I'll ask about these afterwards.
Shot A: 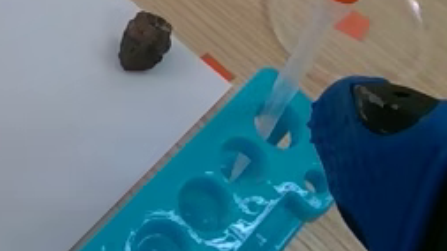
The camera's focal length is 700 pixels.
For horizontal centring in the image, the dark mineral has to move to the right.
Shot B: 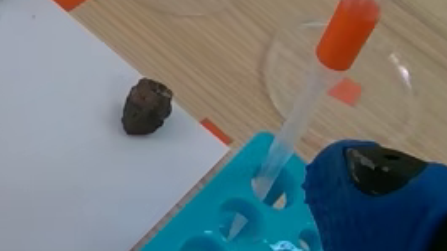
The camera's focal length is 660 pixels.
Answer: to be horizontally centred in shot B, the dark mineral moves right.
